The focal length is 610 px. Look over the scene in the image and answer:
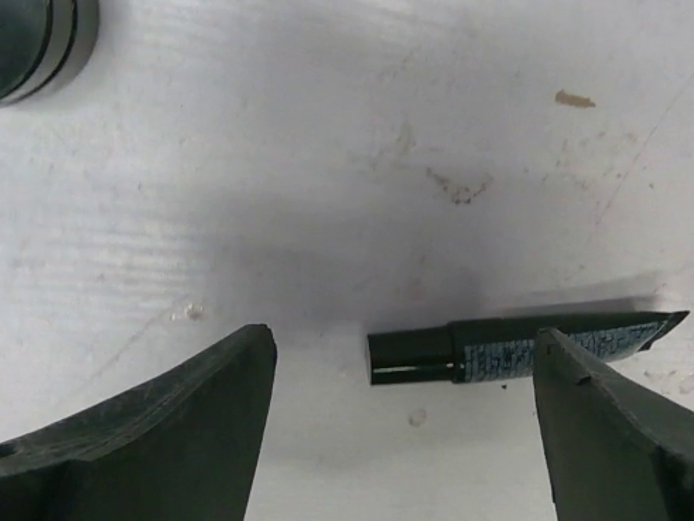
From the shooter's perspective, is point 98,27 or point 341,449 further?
point 341,449

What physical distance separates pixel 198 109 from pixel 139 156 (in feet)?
0.065

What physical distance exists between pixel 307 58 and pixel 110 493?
0.117 metres

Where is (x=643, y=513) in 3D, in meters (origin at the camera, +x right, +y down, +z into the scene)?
(0.036, 0.031, 0.070)

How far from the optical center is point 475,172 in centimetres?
17.3

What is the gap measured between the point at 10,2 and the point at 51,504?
99 millimetres

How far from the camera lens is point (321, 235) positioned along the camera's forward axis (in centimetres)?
17.6

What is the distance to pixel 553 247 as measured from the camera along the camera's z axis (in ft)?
0.601

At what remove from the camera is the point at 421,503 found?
211mm

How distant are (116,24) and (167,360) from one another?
9.1 centimetres

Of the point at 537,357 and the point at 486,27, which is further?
the point at 486,27

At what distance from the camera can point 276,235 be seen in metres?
0.175

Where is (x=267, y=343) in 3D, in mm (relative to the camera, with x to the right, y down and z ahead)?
(-18, 20, 148)

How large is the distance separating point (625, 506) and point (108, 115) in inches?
5.73

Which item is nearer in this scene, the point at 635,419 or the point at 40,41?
the point at 635,419

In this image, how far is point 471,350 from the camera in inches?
6.87

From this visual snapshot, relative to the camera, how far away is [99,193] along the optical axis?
168 millimetres

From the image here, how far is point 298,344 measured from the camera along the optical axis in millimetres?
187

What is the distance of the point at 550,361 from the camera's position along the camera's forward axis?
0.124 m

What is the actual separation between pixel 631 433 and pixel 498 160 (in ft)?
0.357

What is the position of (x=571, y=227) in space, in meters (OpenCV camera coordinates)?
(0.069, -0.010, 0.181)

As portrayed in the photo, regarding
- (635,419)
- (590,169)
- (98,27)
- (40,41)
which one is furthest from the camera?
(590,169)

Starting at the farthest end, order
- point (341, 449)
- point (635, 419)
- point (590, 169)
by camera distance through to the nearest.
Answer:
1. point (341, 449)
2. point (590, 169)
3. point (635, 419)
